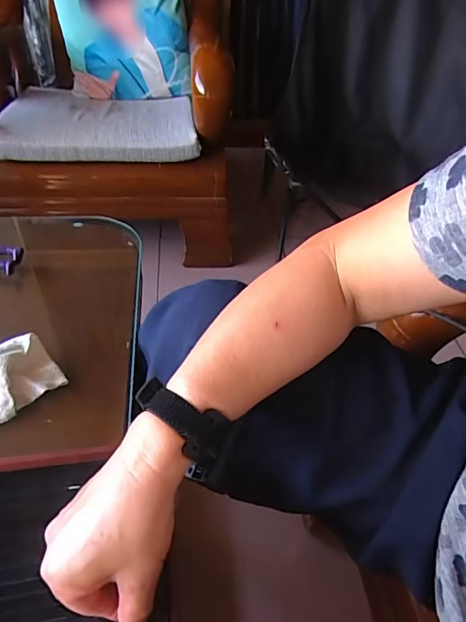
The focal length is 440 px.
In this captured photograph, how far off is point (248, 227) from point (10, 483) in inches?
41.59

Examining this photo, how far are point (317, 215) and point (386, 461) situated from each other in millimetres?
1184

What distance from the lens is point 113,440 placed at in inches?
18.08

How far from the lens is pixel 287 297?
325mm

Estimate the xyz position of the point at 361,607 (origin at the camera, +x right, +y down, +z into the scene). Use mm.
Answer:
(215, 498, 718)

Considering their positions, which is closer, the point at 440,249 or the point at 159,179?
the point at 440,249

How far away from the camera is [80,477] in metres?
0.39

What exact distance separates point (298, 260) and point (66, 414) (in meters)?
0.29

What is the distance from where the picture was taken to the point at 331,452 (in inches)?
15.35

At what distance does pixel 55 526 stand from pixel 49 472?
4.52 inches

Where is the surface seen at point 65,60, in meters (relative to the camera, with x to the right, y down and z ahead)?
(-0.515, -0.766, 1.378)

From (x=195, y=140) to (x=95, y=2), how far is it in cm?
50.9

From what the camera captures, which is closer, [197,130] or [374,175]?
[197,130]

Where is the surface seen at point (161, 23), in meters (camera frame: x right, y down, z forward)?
(-0.210, -0.844, 1.327)

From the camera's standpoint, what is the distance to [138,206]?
1.21m

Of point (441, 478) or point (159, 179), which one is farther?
point (159, 179)

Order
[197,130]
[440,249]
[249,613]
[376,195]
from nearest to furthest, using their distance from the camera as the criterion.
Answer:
[440,249] < [249,613] < [197,130] < [376,195]

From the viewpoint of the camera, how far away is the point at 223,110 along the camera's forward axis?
1.09m

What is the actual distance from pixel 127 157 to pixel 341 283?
0.95 m

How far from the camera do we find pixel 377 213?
325 mm

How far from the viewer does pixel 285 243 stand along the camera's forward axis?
1.38 metres

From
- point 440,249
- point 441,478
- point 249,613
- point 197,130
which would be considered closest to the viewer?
point 440,249

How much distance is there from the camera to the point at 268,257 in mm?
1386
